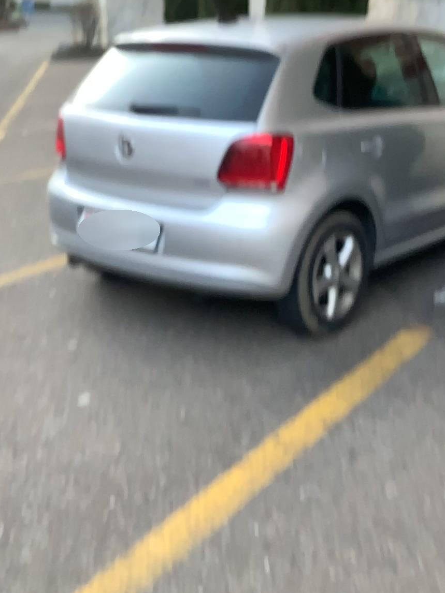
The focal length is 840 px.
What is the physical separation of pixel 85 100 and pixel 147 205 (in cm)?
66

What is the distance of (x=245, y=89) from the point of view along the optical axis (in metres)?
3.63

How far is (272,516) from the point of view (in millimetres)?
2585

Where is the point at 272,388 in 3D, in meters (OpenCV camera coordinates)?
(0.20, 0.37, 3.42)

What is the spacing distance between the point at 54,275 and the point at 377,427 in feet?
7.43

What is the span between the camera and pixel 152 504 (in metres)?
2.68

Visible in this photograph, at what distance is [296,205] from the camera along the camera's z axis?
3.56 meters

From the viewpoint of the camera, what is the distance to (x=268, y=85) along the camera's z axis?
3584mm

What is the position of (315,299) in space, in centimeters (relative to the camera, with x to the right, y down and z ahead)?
(42, 1, 376)

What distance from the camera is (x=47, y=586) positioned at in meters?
2.32

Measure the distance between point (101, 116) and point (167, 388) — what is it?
1.33m

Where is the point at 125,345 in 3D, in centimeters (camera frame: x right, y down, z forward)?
(-44, 22, 386)

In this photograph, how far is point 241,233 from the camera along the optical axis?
3500mm

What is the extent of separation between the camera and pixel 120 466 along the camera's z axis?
2899mm

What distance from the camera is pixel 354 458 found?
2894 millimetres
